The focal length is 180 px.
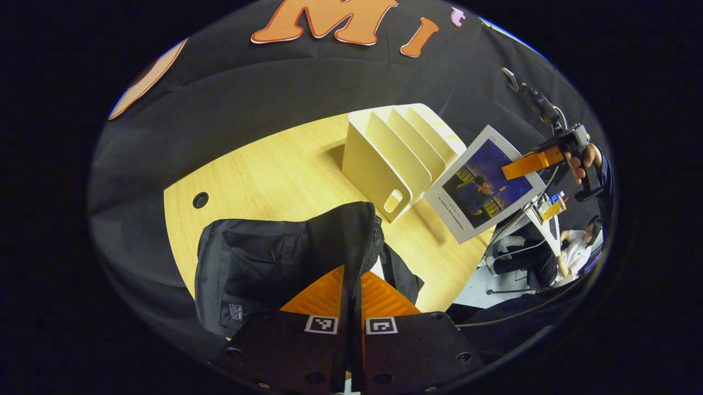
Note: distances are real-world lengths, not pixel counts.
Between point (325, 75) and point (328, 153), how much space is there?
0.976 ft

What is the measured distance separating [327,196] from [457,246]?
39.9 centimetres

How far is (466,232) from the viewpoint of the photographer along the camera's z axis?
1.059 ft

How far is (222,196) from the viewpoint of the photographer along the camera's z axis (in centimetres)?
39.4

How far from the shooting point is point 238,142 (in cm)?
45.4

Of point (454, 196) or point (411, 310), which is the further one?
point (454, 196)

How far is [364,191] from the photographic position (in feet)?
1.476

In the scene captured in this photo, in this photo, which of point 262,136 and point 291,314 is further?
point 262,136

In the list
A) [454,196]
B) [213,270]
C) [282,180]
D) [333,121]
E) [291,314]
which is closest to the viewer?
[291,314]

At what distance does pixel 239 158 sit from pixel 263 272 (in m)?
0.417

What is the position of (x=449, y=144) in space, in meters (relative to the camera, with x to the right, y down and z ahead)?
(0.285, -0.189, 0.424)

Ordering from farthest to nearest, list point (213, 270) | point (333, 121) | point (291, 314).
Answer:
point (333, 121) > point (213, 270) > point (291, 314)

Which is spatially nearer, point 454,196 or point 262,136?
point 454,196

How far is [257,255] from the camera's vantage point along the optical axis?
290 mm

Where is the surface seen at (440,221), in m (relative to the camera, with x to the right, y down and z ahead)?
(0.261, 0.062, 0.459)

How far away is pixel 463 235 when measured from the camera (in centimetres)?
32.9

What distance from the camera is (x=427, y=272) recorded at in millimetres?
368

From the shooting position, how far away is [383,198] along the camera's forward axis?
0.401m

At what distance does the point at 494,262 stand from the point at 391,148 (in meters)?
1.693

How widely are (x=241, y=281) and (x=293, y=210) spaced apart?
8.83 inches

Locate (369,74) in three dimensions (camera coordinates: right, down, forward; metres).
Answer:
(0.072, -0.534, 0.480)

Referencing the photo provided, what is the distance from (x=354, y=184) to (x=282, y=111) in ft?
1.156

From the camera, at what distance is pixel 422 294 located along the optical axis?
0.334m
